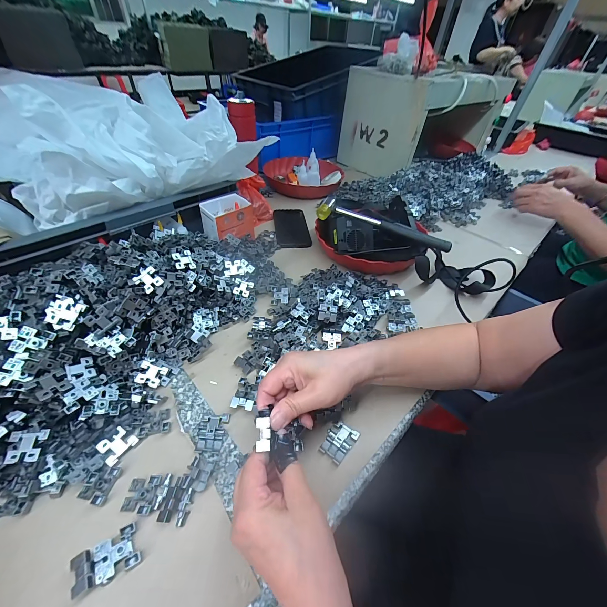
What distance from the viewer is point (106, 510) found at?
0.258 meters

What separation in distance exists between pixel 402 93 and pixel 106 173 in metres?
0.859

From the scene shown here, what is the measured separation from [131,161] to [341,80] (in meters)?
0.904

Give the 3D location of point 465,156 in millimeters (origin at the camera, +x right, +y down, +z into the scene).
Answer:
(620, -565, 1023)

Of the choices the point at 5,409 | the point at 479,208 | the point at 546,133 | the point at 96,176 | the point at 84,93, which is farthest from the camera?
the point at 546,133

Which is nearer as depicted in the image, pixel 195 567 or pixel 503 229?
pixel 195 567

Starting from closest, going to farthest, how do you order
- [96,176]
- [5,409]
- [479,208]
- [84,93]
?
[5,409] → [96,176] → [84,93] → [479,208]

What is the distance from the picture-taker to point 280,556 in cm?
17.6

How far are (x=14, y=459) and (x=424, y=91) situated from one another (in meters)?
1.094

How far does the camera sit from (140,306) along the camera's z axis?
355 mm

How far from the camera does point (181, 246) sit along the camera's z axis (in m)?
0.435

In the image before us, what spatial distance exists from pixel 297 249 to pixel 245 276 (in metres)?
0.179

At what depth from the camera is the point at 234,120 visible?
0.662 metres

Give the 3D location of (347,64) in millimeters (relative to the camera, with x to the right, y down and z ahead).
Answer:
(156, -840, 939)

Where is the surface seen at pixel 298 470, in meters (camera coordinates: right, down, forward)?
(-0.004, 0.136, 0.217)

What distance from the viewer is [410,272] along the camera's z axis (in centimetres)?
55.5

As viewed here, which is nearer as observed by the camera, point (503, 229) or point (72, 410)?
point (72, 410)

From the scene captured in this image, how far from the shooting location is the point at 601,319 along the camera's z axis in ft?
0.821

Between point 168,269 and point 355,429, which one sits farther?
point 168,269

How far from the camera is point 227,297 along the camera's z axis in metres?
0.447

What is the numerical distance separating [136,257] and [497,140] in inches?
67.26

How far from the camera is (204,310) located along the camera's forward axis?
1.419 ft

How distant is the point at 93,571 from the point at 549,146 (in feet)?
7.755
